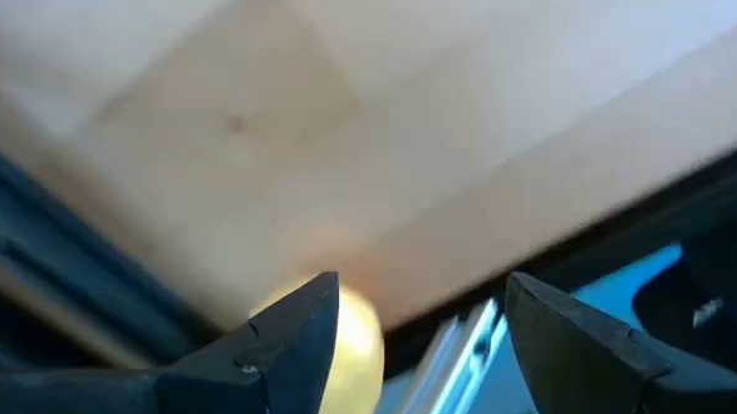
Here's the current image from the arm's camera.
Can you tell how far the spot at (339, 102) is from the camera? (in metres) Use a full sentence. Looking through the camera, the spot at (339, 102) is about 0.137 m away.
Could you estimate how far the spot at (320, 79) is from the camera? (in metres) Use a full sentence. The distance between the lens and the spot at (320, 79) is 0.133 m.
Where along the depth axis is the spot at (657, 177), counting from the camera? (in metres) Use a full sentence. The spot at (657, 177) is at a depth of 0.155 m.
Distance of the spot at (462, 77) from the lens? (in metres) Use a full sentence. The distance between the lens and the spot at (462, 77) is 0.134 m.
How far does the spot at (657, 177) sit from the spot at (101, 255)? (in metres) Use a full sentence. The estimated distance from the spot at (657, 177) to the spot at (101, 255) is 0.219 m.
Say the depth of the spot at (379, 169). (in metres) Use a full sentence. The spot at (379, 169) appears at a camera distance of 0.150 m.
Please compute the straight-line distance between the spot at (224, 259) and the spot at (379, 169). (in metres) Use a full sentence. The estimated distance from the spot at (379, 169) to the spot at (224, 259) is 0.076 m.
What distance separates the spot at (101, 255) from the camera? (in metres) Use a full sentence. The camera depth at the spot at (101, 255) is 0.159 m.
